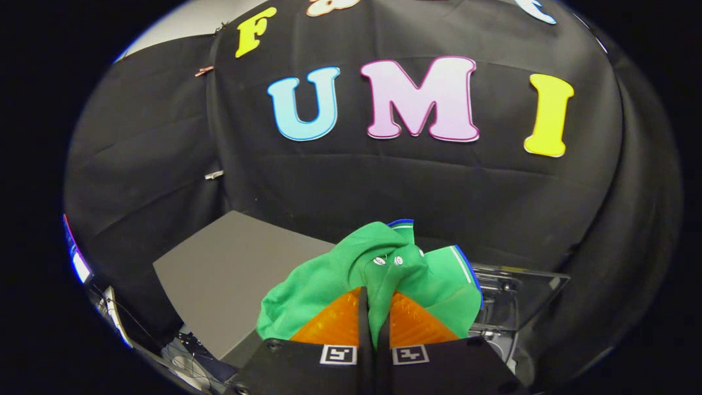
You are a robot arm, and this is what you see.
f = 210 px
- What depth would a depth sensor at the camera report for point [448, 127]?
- 57.7 centimetres
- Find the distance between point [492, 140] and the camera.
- 52.8 centimetres
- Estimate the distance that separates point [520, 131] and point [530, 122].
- 5.4 centimetres
